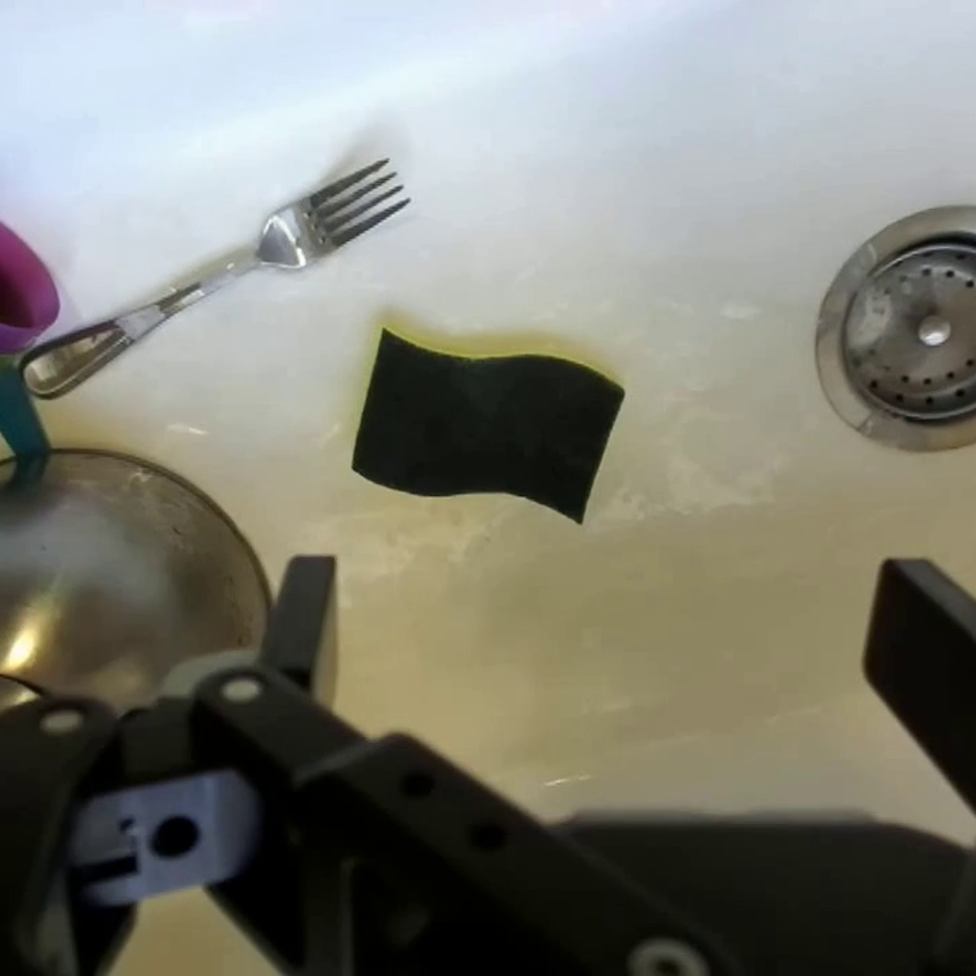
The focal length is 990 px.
For someone looking through this camera's viewfinder, is the drain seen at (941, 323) on their left or right? Answer in JSON. -> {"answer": "right"}
If a robot told to pick up whichever of the sponge or the kettle is on the right grabbed the wrong one, which did it grab? Answer in JSON. -> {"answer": "the kettle"}
To tow the drain toward the nearer side edge of the picture, do you pull it right? Answer in JSON. -> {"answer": "yes"}
Sliding the camera sideways to centre the kettle, which way should it move, right or left? Answer in JSON. -> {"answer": "left"}
Which is nearer to bumping into the top border of the picture: the kettle or the sponge? Answer in JSON. -> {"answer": "the sponge"}
